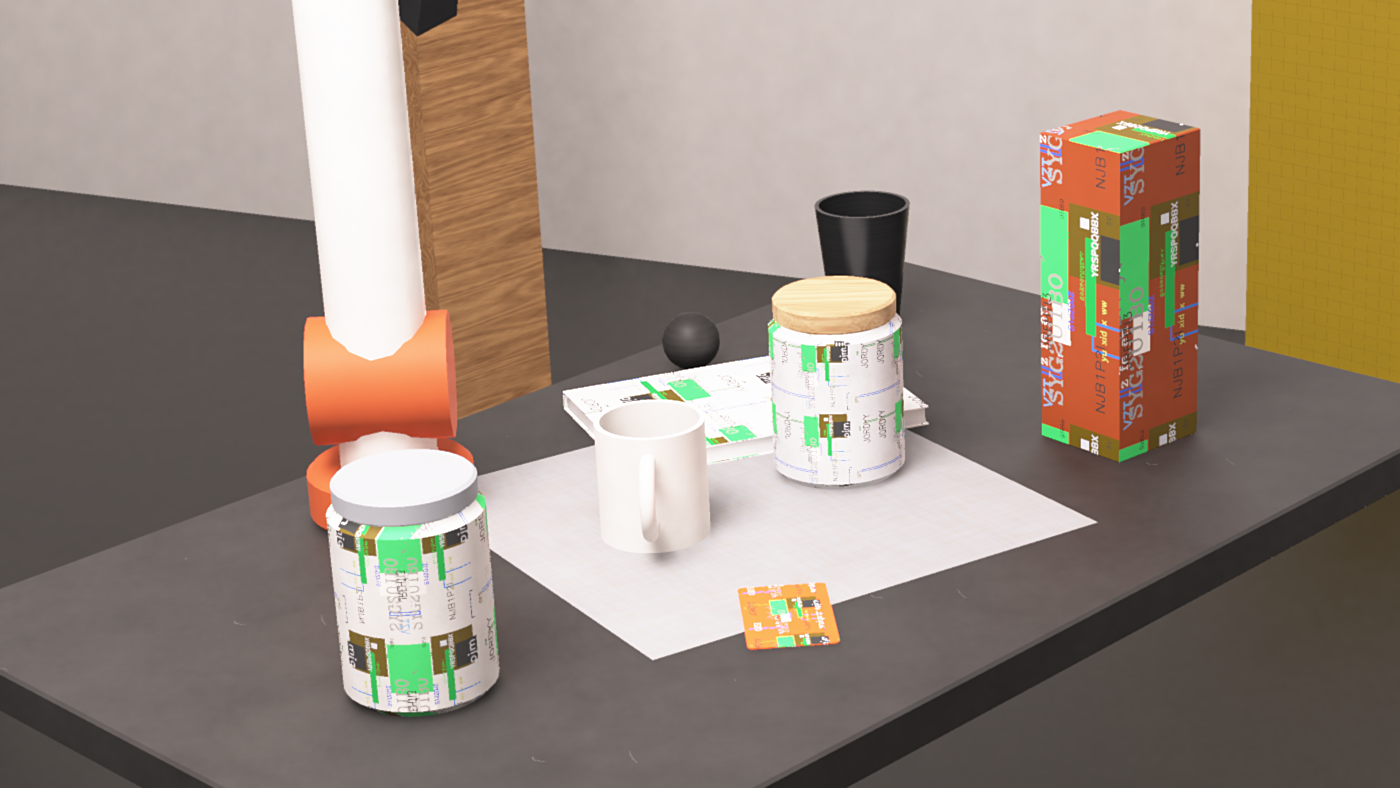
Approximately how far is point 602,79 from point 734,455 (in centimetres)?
282.8

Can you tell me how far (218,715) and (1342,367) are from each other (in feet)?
8.51

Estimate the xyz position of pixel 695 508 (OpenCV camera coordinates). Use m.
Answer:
(-0.003, 0.072, 1.799)

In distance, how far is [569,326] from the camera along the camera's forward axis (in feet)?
14.69

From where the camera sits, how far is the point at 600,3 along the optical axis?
4.66 m

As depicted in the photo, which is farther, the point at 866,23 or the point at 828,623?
the point at 866,23

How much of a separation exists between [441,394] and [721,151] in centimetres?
286.2

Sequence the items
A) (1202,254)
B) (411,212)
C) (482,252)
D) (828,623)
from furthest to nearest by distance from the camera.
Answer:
(1202,254)
(482,252)
(411,212)
(828,623)

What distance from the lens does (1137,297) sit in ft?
6.14

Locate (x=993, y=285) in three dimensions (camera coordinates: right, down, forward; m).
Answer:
(0.233, -0.086, 2.263)

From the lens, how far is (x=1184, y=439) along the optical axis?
6.348 ft

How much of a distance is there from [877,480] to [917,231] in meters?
2.67

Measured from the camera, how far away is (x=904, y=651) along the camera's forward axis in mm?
1647

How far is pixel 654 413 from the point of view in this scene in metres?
1.84

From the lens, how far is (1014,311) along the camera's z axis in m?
2.20

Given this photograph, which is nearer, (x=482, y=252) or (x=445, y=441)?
(x=445, y=441)

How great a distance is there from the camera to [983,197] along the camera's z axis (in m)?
4.44
